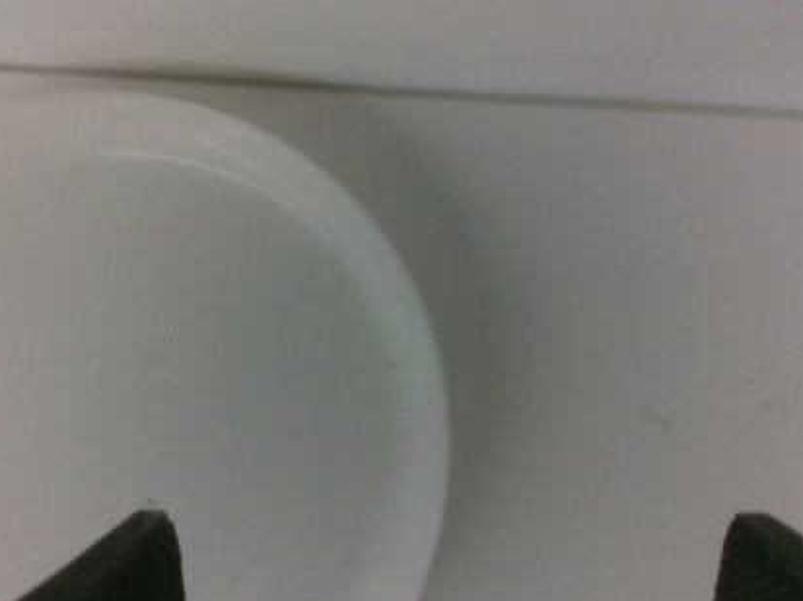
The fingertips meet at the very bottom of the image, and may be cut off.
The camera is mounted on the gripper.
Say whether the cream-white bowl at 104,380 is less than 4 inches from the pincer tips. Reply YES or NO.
NO

